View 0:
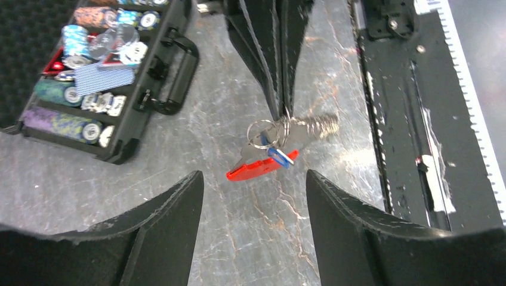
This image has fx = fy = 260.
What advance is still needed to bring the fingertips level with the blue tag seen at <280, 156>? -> Approximately 3.4 centimeters.
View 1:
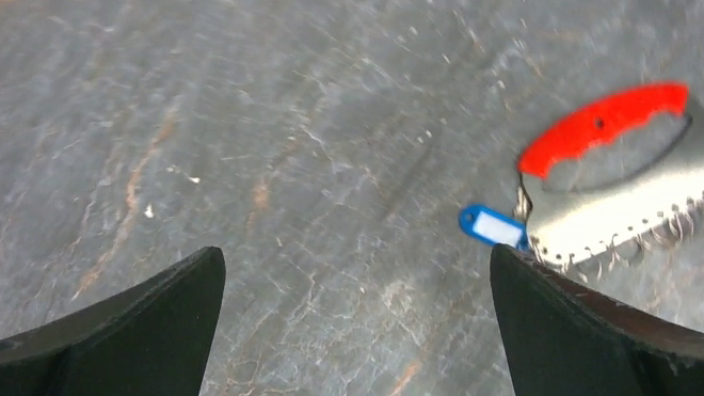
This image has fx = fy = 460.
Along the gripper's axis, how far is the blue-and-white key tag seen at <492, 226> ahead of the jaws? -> Approximately 10.5 centimeters.
